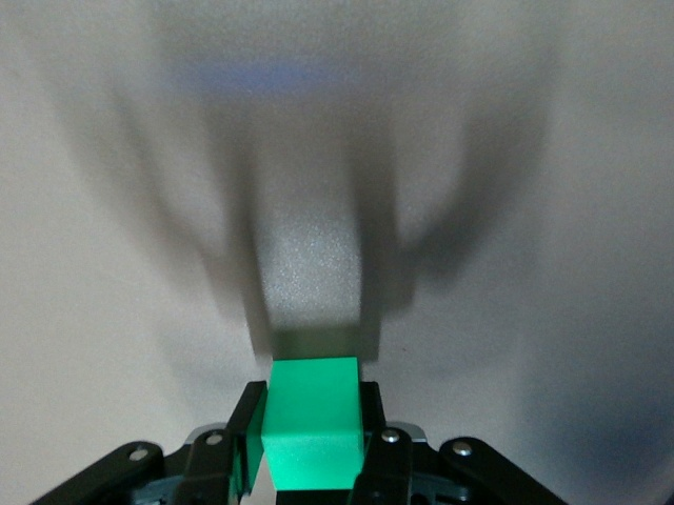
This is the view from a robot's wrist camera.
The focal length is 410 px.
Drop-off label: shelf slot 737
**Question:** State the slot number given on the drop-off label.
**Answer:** Shelf slot 737

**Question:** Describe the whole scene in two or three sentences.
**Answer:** A black two-fingered gripper at the bottom of the view has a bright green block between its fingers. Behind it is a plain, pale grey surface with soft, overlapping shadows. A faint bluish patch shows near the top, and the lower right is darker.

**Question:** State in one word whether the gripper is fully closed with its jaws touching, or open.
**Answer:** Open

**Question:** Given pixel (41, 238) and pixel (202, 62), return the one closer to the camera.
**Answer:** Pixel (202, 62)

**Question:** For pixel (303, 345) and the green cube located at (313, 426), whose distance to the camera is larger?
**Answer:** Pixel (303, 345)

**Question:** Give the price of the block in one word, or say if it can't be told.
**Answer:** Unknown

